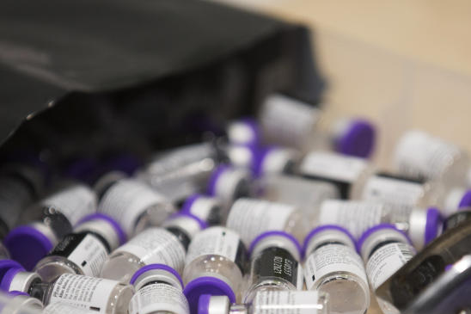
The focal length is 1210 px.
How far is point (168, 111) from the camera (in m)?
0.441
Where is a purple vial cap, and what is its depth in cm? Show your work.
Position in the image: (378, 229)
Endpoints: (357, 239), (405, 231)
Size in pixels = √((405 - 357)² + (239 - 231)²) = 49 px
Actual size ≈ 1.5 cm
Depth = focal length × actual size / size in pixels = 1210 × 1.5 / 49 = 37.0 cm
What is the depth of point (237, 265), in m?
0.355
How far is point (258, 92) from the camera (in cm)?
45.5
